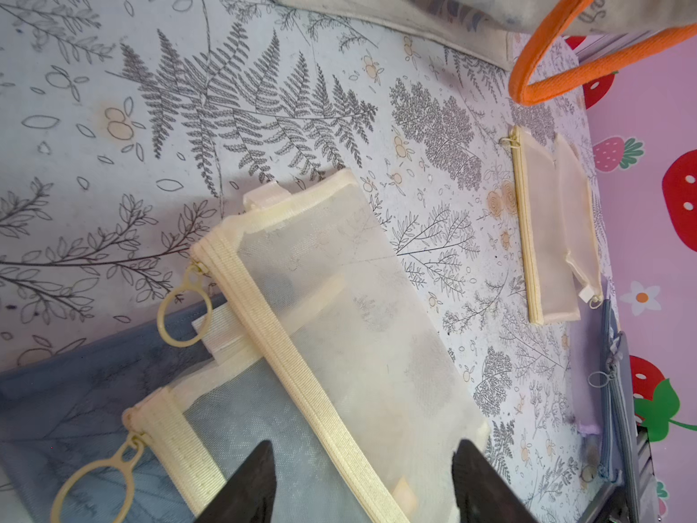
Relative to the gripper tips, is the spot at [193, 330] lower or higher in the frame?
Higher
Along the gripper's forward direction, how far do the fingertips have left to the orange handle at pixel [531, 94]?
8.5in
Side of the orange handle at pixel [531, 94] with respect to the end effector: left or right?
Right
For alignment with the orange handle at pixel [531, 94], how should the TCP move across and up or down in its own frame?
Right 5.1in and up 4.1in
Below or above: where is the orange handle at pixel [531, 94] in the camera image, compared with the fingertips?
Above
